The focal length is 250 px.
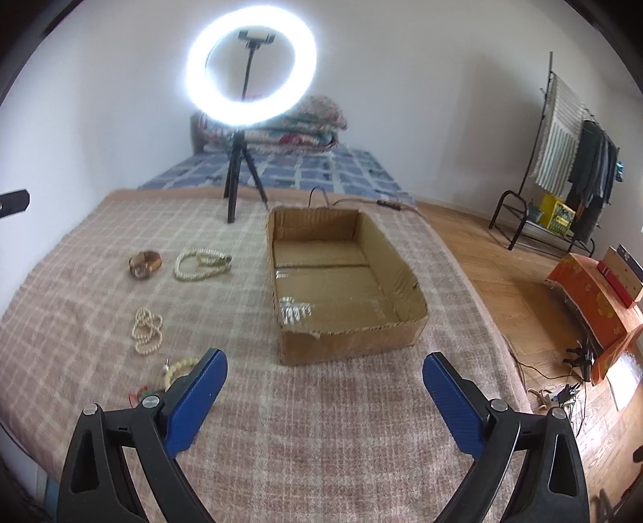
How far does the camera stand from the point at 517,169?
1.504 metres

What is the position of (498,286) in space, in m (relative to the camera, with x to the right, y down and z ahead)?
(0.899, 0.033, 1.041)

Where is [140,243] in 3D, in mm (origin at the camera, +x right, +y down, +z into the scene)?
(-360, -71, 386)

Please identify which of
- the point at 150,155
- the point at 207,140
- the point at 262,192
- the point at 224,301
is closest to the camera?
the point at 224,301

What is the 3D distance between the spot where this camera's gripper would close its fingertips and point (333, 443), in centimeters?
13.4

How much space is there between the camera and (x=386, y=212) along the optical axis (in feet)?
2.040

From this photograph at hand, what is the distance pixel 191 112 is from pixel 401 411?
1.413m

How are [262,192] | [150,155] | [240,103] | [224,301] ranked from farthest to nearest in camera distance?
[150,155]
[262,192]
[240,103]
[224,301]

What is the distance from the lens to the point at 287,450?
18.6 cm

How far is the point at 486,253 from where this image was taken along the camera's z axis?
130.0 centimetres

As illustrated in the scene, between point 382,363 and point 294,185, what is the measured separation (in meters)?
0.634

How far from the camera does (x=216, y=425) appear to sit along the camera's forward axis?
7.55 inches

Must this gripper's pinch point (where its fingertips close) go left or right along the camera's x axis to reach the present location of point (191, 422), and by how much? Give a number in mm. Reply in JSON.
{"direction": "left", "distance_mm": 48}

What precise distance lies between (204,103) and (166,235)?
0.929ft

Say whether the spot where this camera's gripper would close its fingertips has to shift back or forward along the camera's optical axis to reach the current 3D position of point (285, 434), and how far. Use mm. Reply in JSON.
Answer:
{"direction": "forward", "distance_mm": 67}

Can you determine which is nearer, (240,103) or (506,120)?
(240,103)

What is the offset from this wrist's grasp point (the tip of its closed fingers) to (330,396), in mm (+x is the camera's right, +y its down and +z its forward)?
(6, 82, 105)

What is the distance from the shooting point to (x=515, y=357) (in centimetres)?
68.9

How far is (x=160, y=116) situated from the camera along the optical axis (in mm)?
680

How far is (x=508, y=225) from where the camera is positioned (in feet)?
5.866

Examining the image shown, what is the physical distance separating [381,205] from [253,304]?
1.578ft

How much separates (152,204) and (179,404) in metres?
0.656

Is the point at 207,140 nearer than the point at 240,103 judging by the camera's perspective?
No

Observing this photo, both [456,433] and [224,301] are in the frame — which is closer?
[456,433]

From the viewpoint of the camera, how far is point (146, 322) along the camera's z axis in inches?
10.31

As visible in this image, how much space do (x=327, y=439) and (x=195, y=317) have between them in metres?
0.214

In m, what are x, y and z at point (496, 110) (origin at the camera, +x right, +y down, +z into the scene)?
(1.345, -1.313, 1.220)
